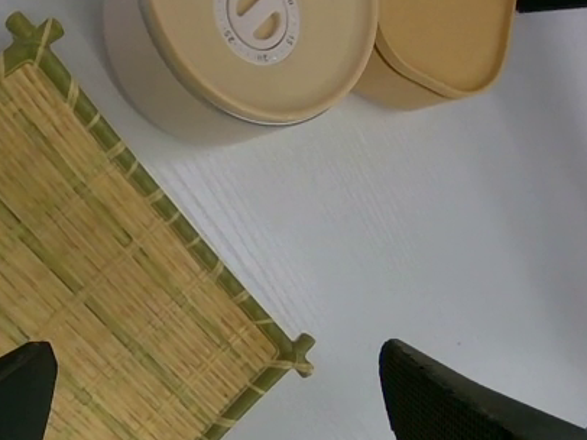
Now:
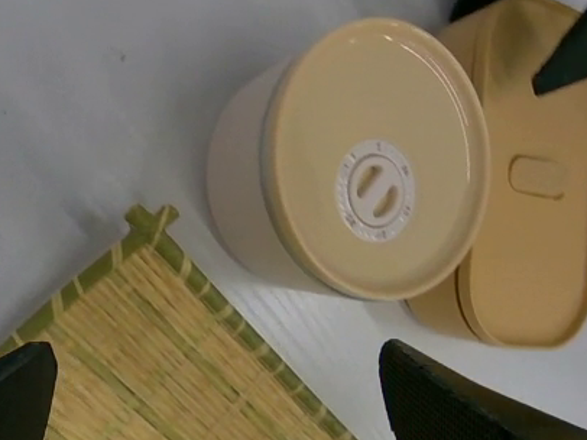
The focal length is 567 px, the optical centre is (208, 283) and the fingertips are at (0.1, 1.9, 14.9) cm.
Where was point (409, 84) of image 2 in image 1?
out of view
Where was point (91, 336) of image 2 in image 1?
out of view
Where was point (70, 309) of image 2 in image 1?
out of view
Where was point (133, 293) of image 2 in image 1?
[19, 113]
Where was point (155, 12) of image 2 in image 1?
out of view
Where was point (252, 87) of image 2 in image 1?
out of view
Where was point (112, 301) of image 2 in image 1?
out of view
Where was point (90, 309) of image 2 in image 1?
out of view
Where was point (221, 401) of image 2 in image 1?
[113, 244]
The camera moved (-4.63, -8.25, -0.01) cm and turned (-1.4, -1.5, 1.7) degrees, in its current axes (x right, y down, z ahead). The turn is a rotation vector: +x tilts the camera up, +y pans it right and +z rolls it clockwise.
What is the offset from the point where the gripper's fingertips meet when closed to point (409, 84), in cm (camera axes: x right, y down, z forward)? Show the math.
Same point in image 1: out of view, so can't triangulate
Estimated depth ≈ 23.6 cm
Right of the camera = (x − centre x) × depth / focal length = (409 − 208) × 23.6 / 567 = 8.4 cm
Down from the camera = (y − centre y) × depth / focal length = (84 − 283) × 23.6 / 567 = -8.3 cm
Offset = (right, down, depth) − fingertips = (8.4, -8.3, 23.6) − (0.1, 1.9, 14.9) = (8.3, -10.2, 8.7) cm
Is that point where the fingertips would close? no
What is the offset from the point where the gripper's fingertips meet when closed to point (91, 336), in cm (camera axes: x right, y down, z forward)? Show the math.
Same point in image 1: out of view, so can't triangulate
Estimated depth ≈ 24.6 cm
Right of the camera = (x − centre x) × depth / focal length = (91 − 208) × 24.6 / 567 = -5.1 cm
Down from the camera = (y − centre y) × depth / focal length = (336 − 283) × 24.6 / 567 = 2.3 cm
Offset = (right, down, depth) − fingertips = (-5.1, 2.3, 24.6) − (0.1, 1.9, 14.9) = (-5.2, 0.4, 9.7) cm
Is that point where the fingertips would close? no
